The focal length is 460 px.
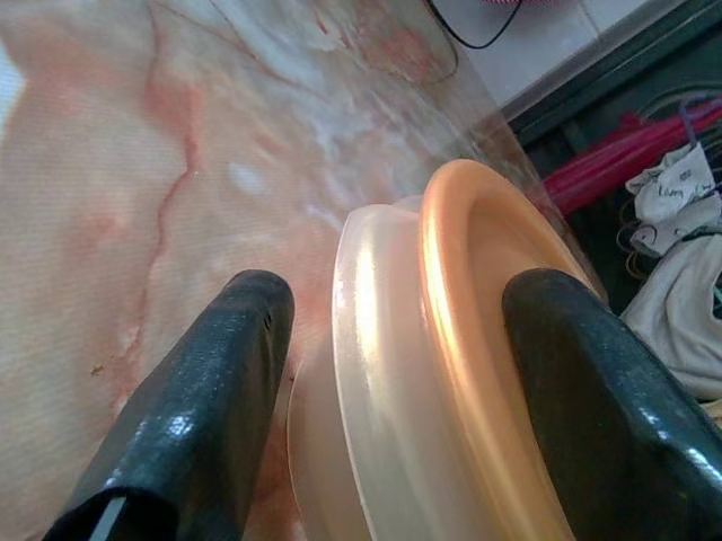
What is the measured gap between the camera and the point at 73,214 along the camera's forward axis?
10.1cm

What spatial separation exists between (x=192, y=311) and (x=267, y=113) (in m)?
0.100

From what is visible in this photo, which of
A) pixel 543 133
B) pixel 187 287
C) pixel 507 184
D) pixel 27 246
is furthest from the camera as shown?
pixel 543 133

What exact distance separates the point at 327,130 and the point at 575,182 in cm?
57.6

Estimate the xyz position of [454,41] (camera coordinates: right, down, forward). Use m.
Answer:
(0.127, -0.326, 0.642)

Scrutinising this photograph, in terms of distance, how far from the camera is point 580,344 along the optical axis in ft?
0.240

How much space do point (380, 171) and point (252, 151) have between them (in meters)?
0.088

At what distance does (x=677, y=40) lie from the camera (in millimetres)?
712

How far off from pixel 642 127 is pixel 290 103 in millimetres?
642

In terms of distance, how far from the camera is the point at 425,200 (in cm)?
9.8

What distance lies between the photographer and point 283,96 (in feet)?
0.645

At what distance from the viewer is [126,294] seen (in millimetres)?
101

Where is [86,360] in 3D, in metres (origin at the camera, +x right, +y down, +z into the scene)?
(-0.054, 0.017, 0.087)

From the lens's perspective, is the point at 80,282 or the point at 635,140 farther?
the point at 635,140

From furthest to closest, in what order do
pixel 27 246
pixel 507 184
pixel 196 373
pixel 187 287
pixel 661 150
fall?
pixel 661 150 → pixel 507 184 → pixel 187 287 → pixel 27 246 → pixel 196 373

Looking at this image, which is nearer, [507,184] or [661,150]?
[507,184]

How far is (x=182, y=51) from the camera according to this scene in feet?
0.515

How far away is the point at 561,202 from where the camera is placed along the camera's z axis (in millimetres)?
688

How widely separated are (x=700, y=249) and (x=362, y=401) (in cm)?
73.5

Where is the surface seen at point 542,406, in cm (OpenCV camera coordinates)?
(3.2, 2.5, 8.3)

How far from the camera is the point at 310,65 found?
0.759 ft

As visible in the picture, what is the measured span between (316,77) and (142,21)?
0.316 ft
